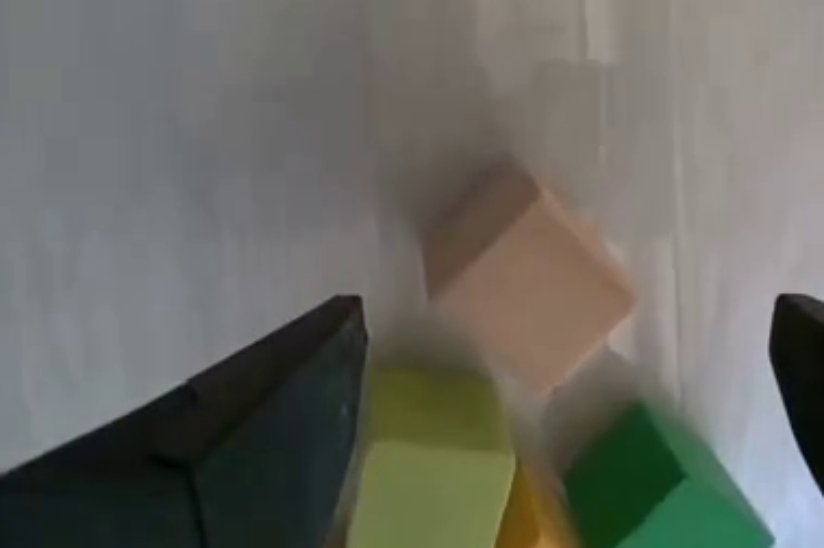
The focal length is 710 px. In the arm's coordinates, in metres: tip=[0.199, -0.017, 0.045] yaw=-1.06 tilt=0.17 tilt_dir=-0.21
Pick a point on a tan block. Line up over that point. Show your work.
Tan block: at (529, 283)
Going straight down, the gripper lands at: (533, 284)
Offset right in the picture ~ 0.000 m
Offset up in the picture ~ 0.000 m
Picture right, in the arm's axes = (cos(yaw), sin(yaw)) = (cos(-1.06), sin(-1.06)) = (0.489, -0.872)
Picture up, in the arm's axes = (-sin(yaw), cos(yaw)) = (0.872, 0.489)
Move = offset right * picture right + offset up * picture up = 0.000 * (0.489, -0.872) + 0.000 * (0.872, 0.489) = (0.000, 0.000) m
Goal = tip + move = (0.199, -0.017) + (0.000, 0.000) = (0.199, -0.017) m
Length of the move = sqrt(0.000**2 + 0.000**2) = 0.000 m
Lined up before the move (within 0.02 m)? 0.000 < 0.02, so yes
